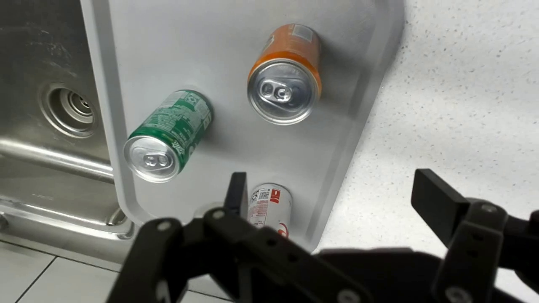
(1) Measure the can @ (163, 140) for me, longest side. In millimeters, please. Tell me briefly.
Solution: I'd put the can @ (163, 140) at 112 mm.
(2) Need the farther of the can @ (163, 140) and the gray tray from the camera. Tell me briefly.
Solution: The gray tray, it's more distant.
(3) How wide does the hand have to open to take the can @ (163, 140) (millimeters)? Tell me briefly.
Solution: I'd say 54 mm.
